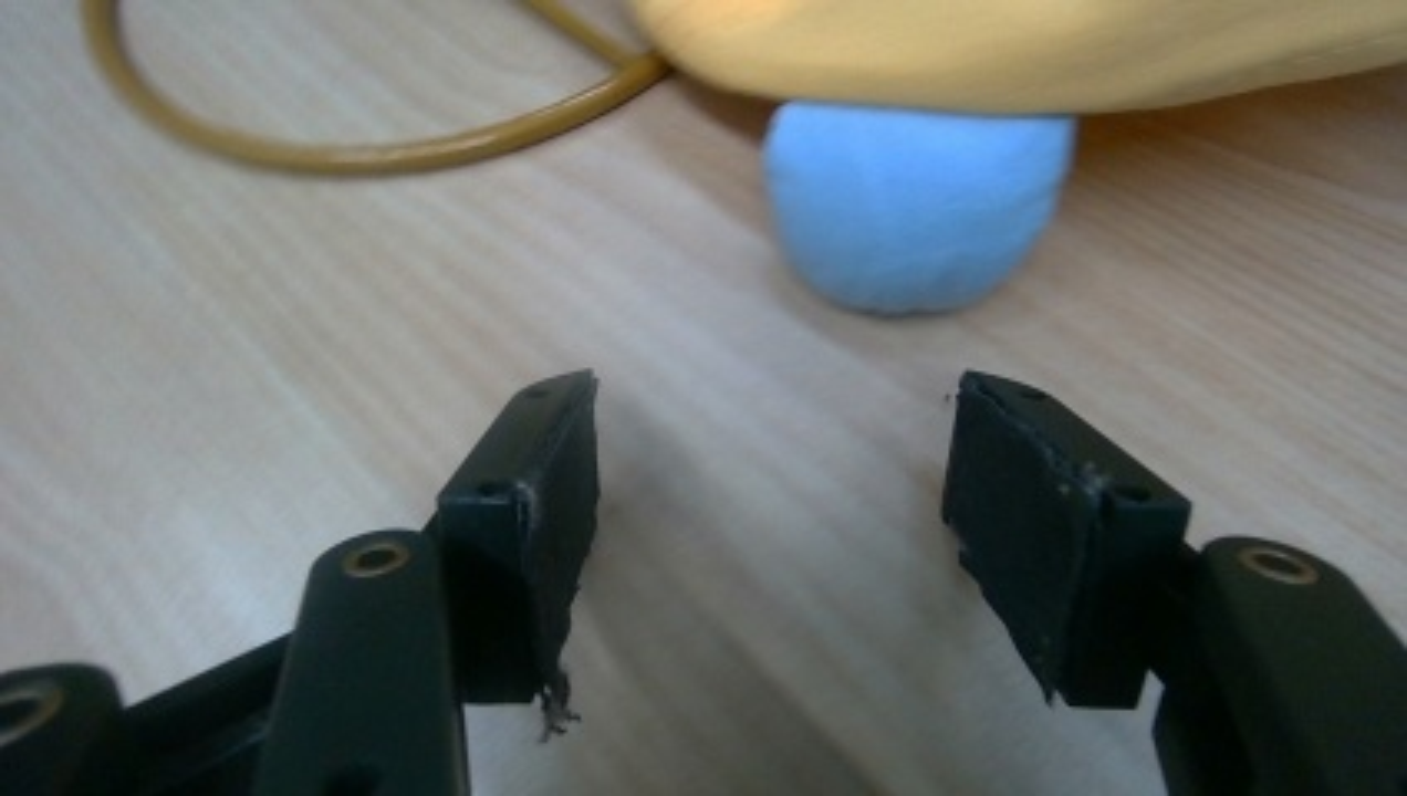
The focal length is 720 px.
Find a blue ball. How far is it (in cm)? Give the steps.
Pixel: (917, 200)
Endpoints: (771, 204), (1046, 219)
Size in the image = √((1046 − 771)² + (219 − 204)²) = 275 px
Actual size ≈ 4.3 cm
Depth = focal length × actual size / size in the image = 720 × 4.3 / 275 = 11.3 cm
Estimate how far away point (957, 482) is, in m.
0.098
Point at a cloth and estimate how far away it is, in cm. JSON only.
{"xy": [1027, 51], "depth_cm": 9.9}
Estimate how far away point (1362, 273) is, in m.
0.128
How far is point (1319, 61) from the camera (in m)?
0.095
